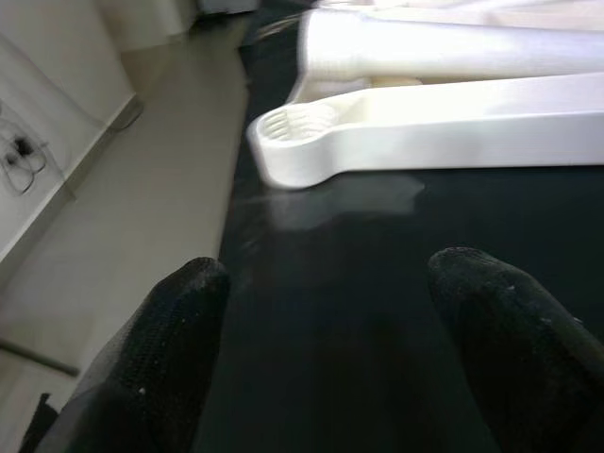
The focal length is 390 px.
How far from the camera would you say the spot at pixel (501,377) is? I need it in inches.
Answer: Around 2.8 inches.
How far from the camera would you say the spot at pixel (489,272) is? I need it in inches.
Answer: Around 3.2 inches.
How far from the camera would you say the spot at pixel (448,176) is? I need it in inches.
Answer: Around 11.6 inches.
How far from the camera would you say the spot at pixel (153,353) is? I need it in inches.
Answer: Around 2.5 inches.
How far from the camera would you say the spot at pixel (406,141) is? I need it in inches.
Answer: Around 11.1 inches.
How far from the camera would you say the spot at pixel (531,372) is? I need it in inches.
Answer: Around 2.5 inches.
